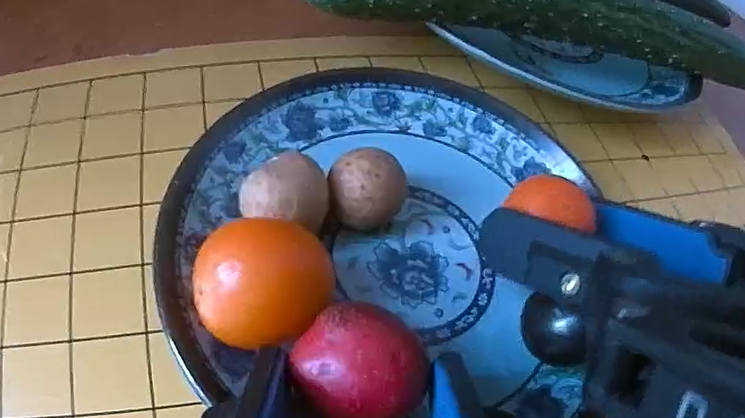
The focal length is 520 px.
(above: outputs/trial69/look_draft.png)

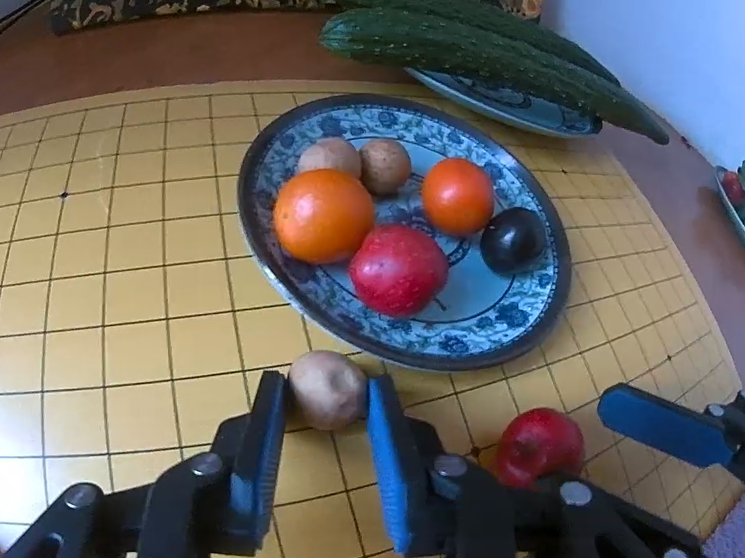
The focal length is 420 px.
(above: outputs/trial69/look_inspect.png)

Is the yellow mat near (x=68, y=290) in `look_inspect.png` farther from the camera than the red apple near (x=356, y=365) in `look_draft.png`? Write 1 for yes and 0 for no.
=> 1
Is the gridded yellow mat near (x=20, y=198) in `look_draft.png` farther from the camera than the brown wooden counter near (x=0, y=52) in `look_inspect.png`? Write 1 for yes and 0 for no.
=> 0
